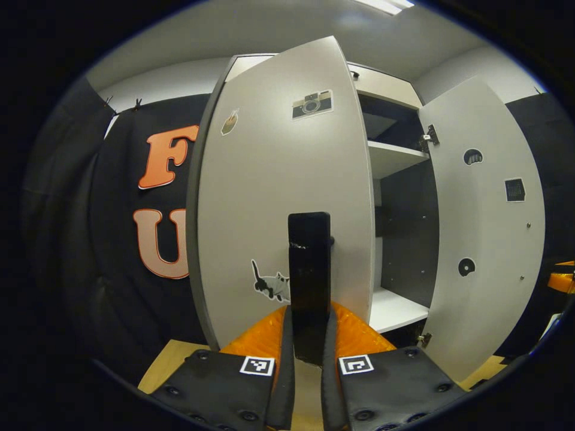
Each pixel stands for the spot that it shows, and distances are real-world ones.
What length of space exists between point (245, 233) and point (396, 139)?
54.3 centimetres

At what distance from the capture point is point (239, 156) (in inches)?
8.62

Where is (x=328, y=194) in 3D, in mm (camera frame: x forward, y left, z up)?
(156, -34, 20)

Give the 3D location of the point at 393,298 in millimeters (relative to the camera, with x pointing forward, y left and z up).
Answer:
(480, -324, -296)

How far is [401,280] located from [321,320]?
1.718 feet

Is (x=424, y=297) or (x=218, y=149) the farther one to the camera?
(x=424, y=297)

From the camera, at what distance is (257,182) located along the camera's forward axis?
0.198 meters

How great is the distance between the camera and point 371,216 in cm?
13.8

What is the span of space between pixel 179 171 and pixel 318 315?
76.3 centimetres

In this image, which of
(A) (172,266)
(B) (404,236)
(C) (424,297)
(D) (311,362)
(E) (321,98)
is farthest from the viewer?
(A) (172,266)

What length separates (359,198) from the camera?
14.4 centimetres

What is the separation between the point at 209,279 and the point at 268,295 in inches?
4.29

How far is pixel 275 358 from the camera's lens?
6.7 cm

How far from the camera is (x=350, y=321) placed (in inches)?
3.96

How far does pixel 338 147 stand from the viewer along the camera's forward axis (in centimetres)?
15.4

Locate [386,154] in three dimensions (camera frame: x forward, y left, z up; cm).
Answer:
(38.1, -22.5, 16.4)

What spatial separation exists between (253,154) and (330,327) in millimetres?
200

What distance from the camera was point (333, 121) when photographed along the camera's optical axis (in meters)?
0.157

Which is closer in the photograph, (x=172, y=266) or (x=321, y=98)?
(x=321, y=98)

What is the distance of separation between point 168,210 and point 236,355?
729mm

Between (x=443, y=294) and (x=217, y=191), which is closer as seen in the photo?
(x=217, y=191)

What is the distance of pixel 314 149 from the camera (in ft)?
0.541

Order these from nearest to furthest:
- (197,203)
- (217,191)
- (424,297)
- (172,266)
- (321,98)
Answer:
(321,98) < (217,191) < (197,203) < (424,297) < (172,266)
